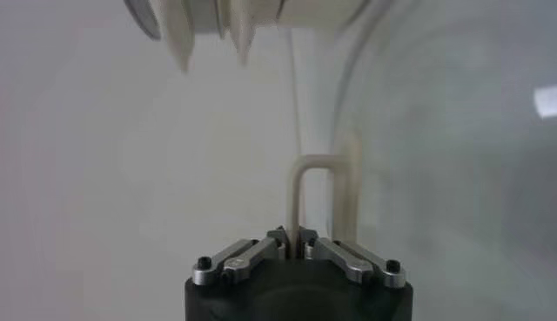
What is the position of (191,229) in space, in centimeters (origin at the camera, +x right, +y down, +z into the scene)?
(-18.3, 14.0, 58.9)

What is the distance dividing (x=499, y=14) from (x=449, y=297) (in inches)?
7.88

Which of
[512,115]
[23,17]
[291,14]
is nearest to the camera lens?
[512,115]

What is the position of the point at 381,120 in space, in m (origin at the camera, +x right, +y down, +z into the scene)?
(0.103, -0.041, 0.291)

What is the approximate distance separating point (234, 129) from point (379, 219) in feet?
1.21

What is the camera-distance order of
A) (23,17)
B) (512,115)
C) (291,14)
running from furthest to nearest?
(23,17)
(291,14)
(512,115)

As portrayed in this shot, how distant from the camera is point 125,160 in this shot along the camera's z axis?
0.57 metres

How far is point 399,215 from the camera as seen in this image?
0.913ft

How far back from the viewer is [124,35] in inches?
21.89

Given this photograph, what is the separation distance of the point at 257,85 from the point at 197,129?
0.15m

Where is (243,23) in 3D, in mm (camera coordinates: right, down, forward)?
(-30, -111, 231)

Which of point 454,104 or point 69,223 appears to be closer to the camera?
point 454,104

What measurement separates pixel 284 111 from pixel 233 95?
11.0cm

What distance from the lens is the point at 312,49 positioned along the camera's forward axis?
0.47 meters

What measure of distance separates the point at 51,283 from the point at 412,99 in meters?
0.71

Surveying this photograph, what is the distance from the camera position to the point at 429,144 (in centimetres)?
22.8

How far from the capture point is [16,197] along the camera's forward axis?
54.4 centimetres

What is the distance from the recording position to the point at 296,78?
58.8cm

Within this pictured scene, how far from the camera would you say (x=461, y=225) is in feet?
0.67

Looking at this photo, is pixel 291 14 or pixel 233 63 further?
pixel 233 63

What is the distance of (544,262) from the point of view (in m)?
0.15

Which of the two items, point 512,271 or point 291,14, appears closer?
point 512,271
